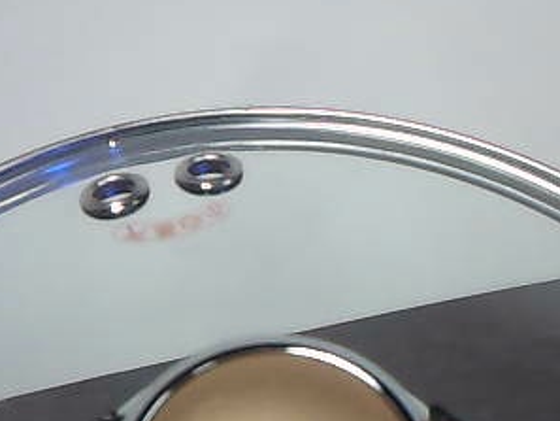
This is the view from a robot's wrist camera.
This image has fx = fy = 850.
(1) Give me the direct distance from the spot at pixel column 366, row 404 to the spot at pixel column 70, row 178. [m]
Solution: Close to 0.137 m.
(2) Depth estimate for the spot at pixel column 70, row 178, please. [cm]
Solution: That's 22.0 cm.
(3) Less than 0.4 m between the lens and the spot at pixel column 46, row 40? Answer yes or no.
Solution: No
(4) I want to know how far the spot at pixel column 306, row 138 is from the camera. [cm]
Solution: It's about 21.8 cm away.
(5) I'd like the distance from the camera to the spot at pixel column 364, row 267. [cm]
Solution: Roughly 78.9 cm.
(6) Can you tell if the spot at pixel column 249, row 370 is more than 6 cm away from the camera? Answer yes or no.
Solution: Yes
